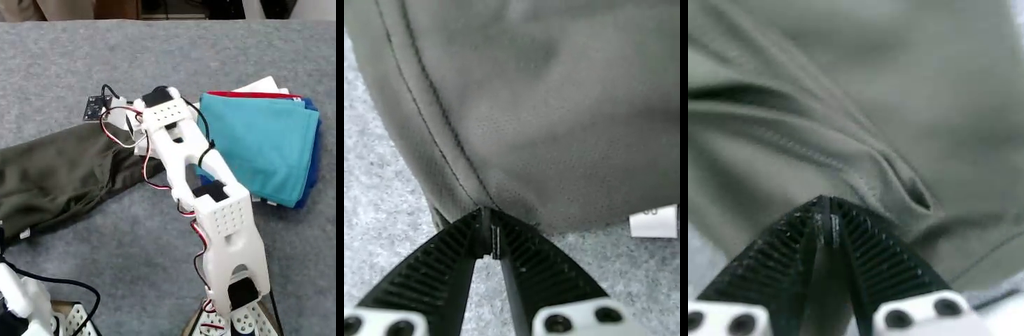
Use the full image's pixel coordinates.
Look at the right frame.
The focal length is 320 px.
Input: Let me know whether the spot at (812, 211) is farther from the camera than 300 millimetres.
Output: nope
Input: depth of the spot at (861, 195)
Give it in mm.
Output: approx. 125 millimetres
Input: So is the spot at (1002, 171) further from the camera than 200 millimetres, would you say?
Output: nope
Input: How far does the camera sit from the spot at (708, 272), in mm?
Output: approx. 135 millimetres
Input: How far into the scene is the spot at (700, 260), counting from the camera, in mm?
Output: approx. 133 millimetres
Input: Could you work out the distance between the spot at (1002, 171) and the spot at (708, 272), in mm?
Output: approx. 129 millimetres
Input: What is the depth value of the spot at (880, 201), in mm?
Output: approx. 125 millimetres
